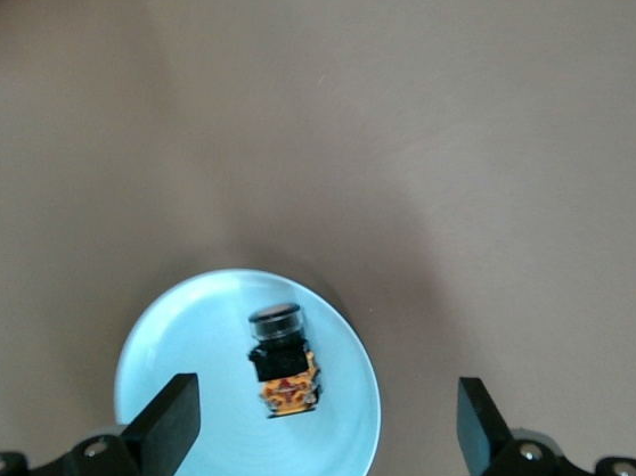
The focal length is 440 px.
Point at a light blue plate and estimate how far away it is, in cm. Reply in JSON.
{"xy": [317, 453], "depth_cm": 30.5}
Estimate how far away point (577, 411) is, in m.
0.285
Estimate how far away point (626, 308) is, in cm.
28.0
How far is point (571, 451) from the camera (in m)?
0.287
